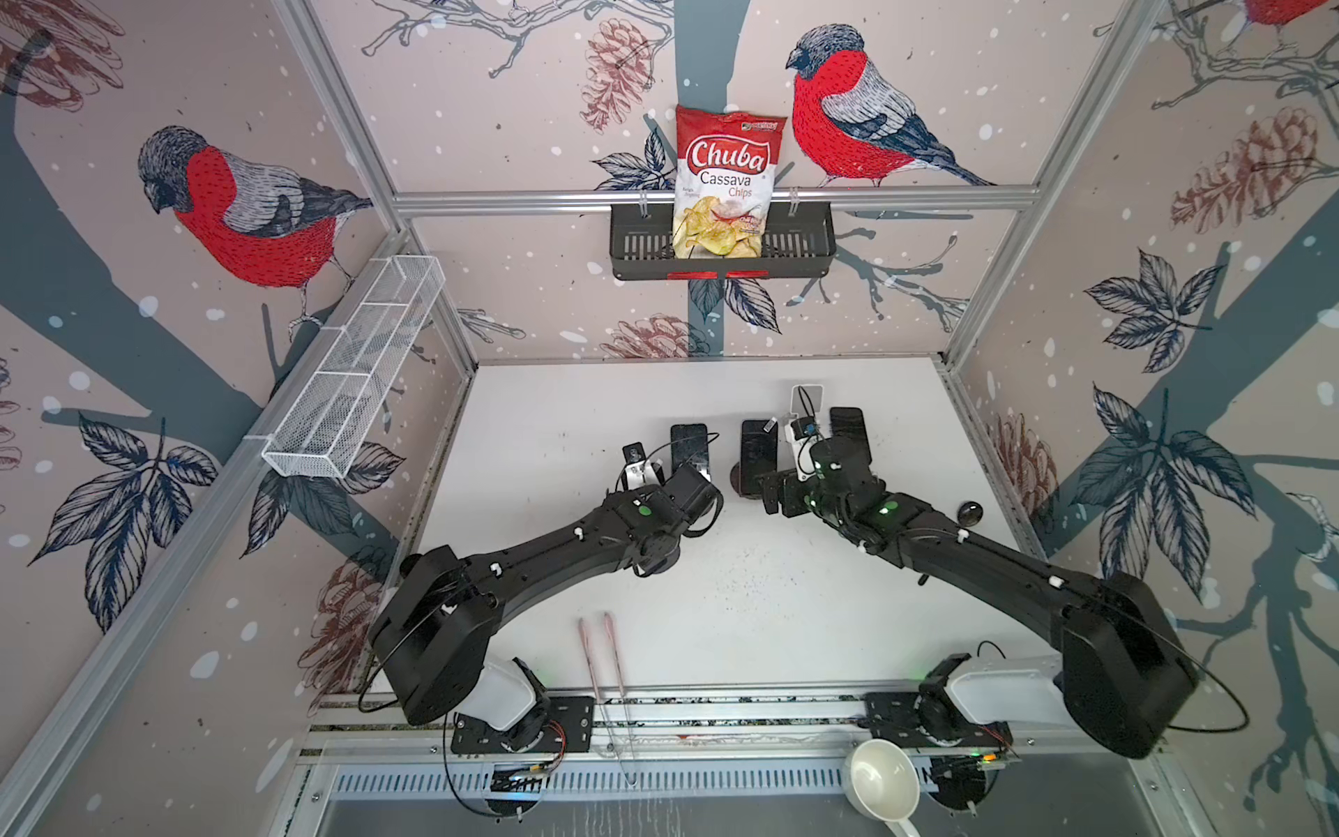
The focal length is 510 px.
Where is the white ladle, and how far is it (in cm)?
(880, 775), 69.7 cm
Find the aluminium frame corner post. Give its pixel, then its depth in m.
(447, 307), 1.144 m
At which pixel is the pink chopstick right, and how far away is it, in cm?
(608, 619), 83.1 cm
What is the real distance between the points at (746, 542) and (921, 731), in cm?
37.5
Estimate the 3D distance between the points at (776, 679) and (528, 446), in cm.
65.4
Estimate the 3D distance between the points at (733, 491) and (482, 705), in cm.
57.3
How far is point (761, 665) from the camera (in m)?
0.81
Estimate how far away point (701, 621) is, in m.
0.84
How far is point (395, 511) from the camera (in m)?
0.99
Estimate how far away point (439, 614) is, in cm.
47.8
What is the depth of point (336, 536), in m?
0.81
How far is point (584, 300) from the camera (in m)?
1.16
